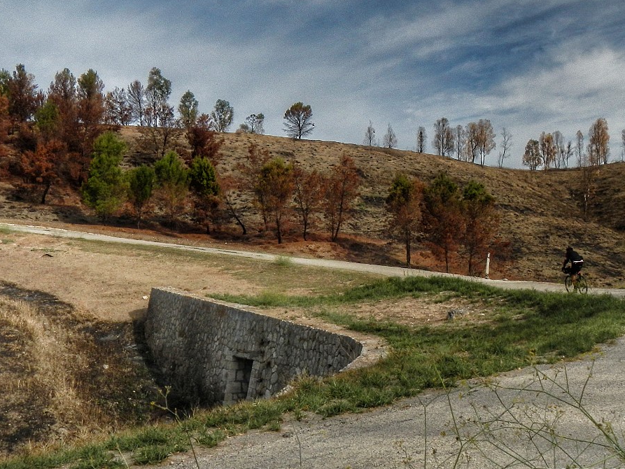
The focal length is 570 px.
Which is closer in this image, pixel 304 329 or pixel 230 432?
pixel 230 432

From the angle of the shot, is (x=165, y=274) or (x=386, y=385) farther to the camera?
(x=165, y=274)

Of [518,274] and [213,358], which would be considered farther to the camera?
[518,274]

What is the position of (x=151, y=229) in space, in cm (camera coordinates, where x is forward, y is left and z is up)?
(4184, 1129, 31)

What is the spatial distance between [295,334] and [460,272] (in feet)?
77.6

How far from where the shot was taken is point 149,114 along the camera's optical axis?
216 ft

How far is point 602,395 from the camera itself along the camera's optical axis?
553cm

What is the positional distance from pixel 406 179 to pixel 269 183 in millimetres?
9931

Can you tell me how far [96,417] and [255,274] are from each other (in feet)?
28.8

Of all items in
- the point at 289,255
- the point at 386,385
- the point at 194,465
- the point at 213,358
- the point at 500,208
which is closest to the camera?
the point at 194,465

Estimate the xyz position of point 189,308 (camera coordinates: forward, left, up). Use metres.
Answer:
(16.77, 3.48, -2.12)

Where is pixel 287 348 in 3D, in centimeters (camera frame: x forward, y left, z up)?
(1259, 53, -252)

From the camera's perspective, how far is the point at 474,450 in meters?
4.51

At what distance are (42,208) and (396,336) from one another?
38712mm

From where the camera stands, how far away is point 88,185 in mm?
41693

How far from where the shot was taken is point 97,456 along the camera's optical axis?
228 inches

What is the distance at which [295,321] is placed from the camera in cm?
1290

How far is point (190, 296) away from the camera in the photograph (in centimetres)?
1704

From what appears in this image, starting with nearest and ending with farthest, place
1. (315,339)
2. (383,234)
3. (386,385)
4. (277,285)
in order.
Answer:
(386,385) < (315,339) < (277,285) < (383,234)

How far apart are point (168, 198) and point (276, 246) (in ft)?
31.1

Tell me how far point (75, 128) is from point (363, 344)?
50.4 m

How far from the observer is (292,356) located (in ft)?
40.7

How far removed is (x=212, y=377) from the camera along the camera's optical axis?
15.3 m
